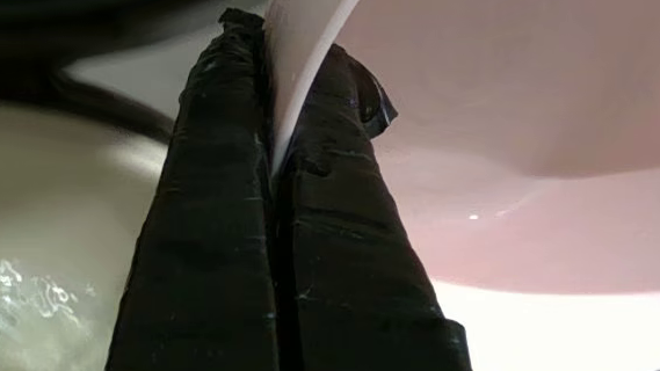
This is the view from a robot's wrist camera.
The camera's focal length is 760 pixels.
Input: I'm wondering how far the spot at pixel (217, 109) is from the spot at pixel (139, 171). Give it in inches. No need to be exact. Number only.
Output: 6
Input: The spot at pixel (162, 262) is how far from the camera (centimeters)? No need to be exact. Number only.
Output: 9
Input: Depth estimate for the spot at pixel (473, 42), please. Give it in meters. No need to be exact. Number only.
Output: 0.17
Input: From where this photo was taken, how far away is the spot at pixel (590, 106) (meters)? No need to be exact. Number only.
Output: 0.19
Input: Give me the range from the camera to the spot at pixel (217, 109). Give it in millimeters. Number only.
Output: 109
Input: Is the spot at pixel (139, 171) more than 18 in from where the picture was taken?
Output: No
